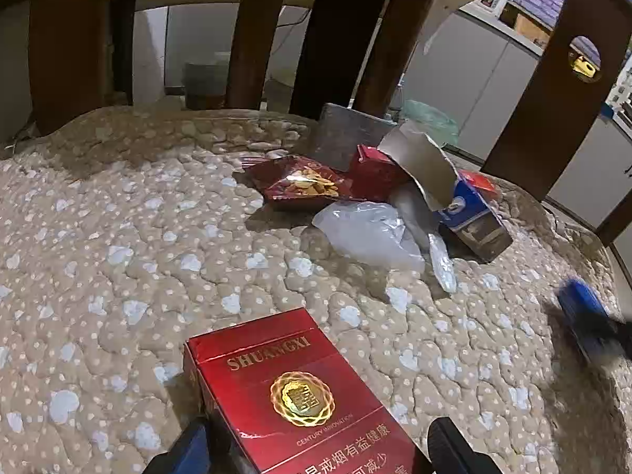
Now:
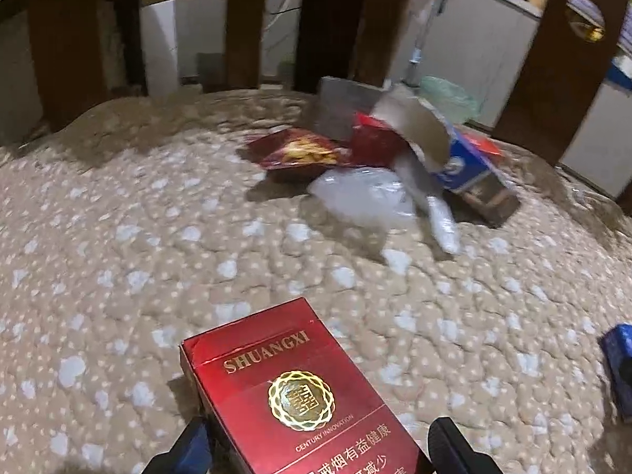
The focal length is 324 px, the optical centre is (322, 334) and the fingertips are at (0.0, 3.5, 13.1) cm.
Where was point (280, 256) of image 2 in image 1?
[285, 291]
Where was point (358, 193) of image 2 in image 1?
[363, 228]
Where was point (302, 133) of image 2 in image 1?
[306, 161]
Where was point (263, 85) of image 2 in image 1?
[261, 104]
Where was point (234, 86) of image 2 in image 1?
[235, 105]
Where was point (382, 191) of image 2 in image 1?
[386, 227]
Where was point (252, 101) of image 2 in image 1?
[254, 122]
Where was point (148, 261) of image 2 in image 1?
[145, 290]
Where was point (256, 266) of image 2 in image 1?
[260, 302]
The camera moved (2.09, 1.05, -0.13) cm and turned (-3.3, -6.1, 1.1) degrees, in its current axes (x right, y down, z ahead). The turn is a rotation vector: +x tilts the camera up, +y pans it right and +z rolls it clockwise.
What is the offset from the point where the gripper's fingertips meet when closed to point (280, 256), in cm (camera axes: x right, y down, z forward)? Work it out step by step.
Match in image 1: (285, 291)
Lens distortion: small
With the camera's turn undone = (285, 291) rotated by (3.3, 6.1, -1.1) degrees = (318, 273)
Shift in x = 318 - 280 = 38 px
Pixels from centre = 318 - 322 = -4 px
Depth = (focal length * move right - pixels from centre * move ahead) / shift = (324 * 2.09 - (-4) * (-0.13)) / 38 = (677.16 - 0.52) / 38 = 676.64 / 38 = 17.8 cm
Right of the camera = (x - centre x) * depth / focal length = (280 - 322) * 17.8 / 324 = -2.3 cm
Down from the camera = (y - centre y) * depth / focal length = (256 - 334) * 17.8 / 324 = -4.3 cm
From the fingertips = (right, down, depth) - fingertips = (-2.3, -4.3, 17.8) - (0.0, 3.5, 13.1) = (-2.3, -7.8, 4.7) cm
Would the fingertips close on that exact spot? no
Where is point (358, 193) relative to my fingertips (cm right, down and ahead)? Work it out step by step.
Match in image 1: (363, 228)
Lens distortion: small
With the camera's turn undone = (363, 228) rotated by (3.3, 6.1, -1.1) degrees = (398, 203)
Shift in x = 398 - 358 = 40 px
Pixels from centre = 398 - 322 = 76 px
Depth = (focal length * move right - pixels from centre * move ahead) / shift = (324 * 2.09 - 76 * (-0.13)) / 40 = (677.16 - (-9.88)) / 40 = 687.04 / 40 = 17.2 cm
Right of the camera ≈ 2.0 cm
Down from the camera ≈ -8.1 cm
From the fingertips = (right, down, depth) - fingertips = (2.0, -8.1, 17.2) - (0.0, 3.5, 13.1) = (2.0, -11.6, 4.1) cm
Would the fingertips close on that exact spot? no
